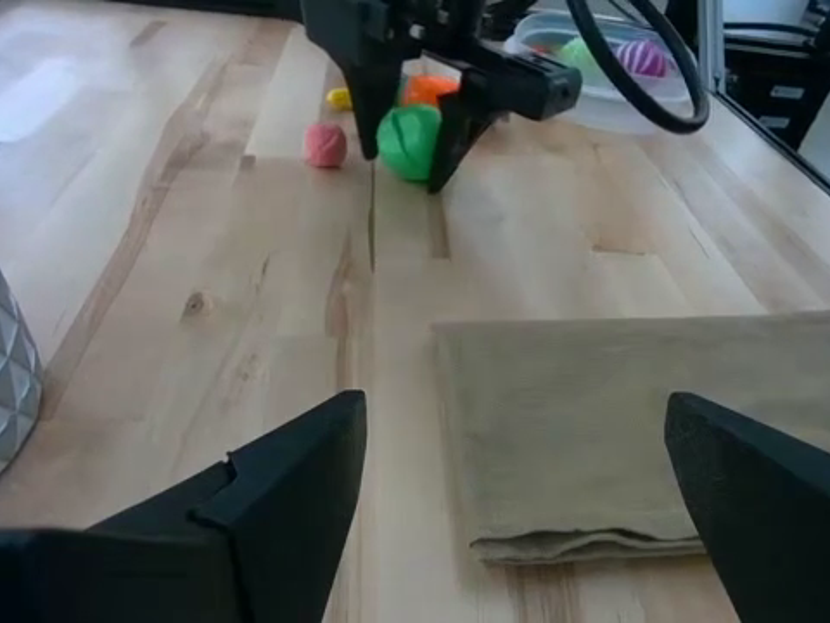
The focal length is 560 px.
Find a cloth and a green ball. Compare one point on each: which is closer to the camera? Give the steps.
Cloth: pixel (557, 388), depth ≈ 24.7 cm
Green ball: pixel (407, 132), depth ≈ 34.5 cm
Compare the depths: 24.7 < 34.5
Closer to the camera: cloth
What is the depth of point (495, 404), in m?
0.236
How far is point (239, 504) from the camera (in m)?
0.062
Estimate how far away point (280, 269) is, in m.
0.285
